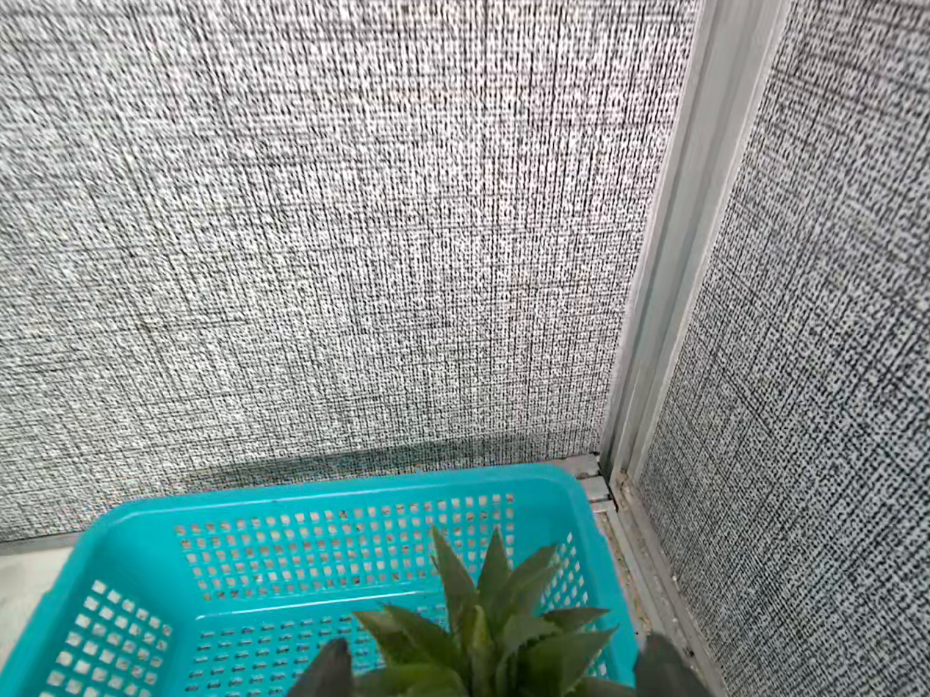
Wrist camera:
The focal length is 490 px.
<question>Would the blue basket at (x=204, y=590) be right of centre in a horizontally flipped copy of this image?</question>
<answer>yes</answer>
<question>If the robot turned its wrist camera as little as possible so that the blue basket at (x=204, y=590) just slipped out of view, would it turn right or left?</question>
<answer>right</answer>
